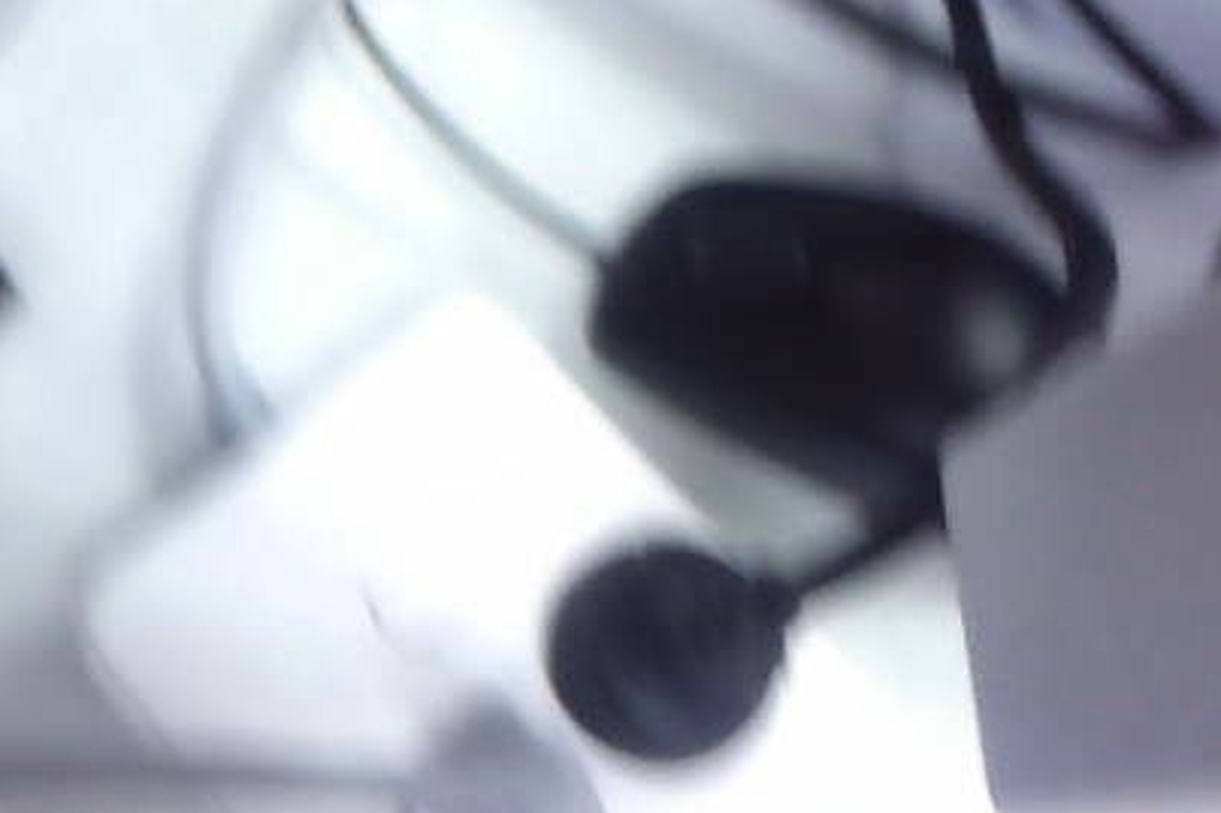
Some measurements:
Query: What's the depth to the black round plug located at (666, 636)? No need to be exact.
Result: 21 cm
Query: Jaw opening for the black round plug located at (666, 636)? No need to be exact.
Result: 3 cm
